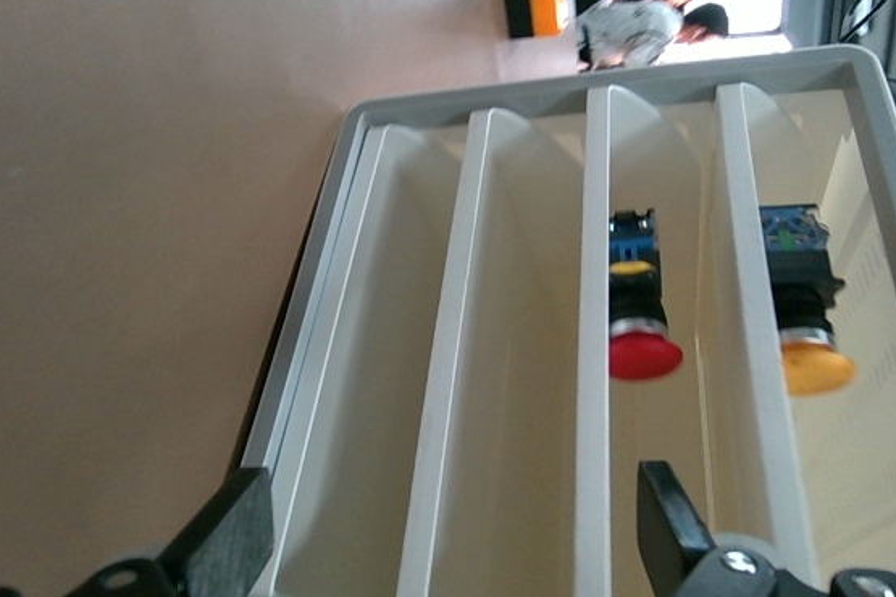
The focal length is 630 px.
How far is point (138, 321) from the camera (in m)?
0.220
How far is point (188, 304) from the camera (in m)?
0.244
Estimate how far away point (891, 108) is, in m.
0.289
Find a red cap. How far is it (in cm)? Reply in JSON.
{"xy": [641, 355], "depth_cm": 26.3}
